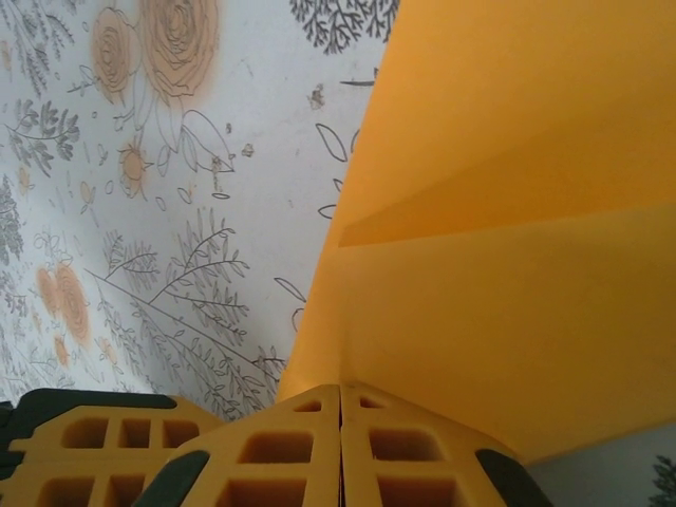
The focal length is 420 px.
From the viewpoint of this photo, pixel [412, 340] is 7.6 cm away.
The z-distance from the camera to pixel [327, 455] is 6.3 cm.
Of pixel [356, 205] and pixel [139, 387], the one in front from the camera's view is pixel [356, 205].
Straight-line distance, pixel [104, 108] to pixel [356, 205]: 12.2 cm.
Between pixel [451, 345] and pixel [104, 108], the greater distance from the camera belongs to pixel [104, 108].
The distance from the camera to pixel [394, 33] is 6.8 cm.
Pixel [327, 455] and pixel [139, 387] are 15.1 cm apart.
